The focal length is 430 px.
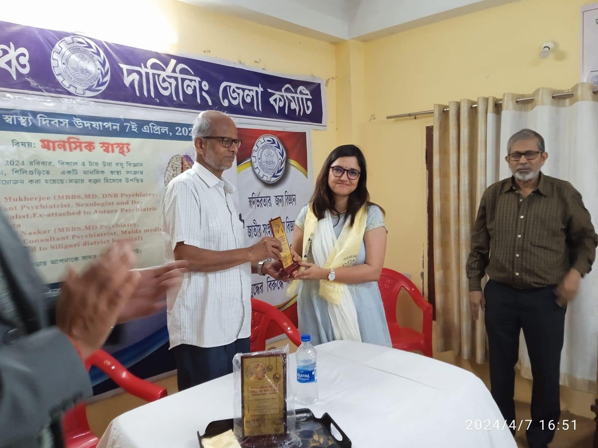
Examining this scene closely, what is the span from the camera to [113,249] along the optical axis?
2.16 feet

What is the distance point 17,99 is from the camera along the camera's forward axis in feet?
6.34

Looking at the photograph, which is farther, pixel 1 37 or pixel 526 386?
pixel 526 386

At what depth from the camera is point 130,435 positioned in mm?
1144

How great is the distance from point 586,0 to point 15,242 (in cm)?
299

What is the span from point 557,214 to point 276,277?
147cm

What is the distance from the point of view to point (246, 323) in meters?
1.90

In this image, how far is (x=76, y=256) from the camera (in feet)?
6.94

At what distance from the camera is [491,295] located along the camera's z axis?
2.36 m

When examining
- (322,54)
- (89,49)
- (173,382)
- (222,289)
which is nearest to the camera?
(222,289)

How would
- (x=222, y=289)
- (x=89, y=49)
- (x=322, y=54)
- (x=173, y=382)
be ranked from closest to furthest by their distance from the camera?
(x=222, y=289), (x=89, y=49), (x=173, y=382), (x=322, y=54)

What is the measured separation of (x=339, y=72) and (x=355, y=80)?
0.15 metres

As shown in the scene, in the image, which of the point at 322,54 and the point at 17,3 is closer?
the point at 17,3

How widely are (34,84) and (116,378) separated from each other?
1410 mm

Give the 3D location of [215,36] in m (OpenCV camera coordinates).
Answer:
(-0.54, -1.21, 2.75)

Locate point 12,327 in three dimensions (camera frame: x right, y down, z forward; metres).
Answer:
(-0.40, 0.15, 0.60)

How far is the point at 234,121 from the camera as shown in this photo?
2.82m

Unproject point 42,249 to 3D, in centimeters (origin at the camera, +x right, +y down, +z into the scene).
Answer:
(-120, 12, 200)

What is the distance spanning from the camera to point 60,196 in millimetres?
2055

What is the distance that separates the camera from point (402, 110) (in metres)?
3.27

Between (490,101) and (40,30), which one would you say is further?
(490,101)

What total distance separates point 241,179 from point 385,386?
5.90ft

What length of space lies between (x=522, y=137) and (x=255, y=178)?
5.36ft
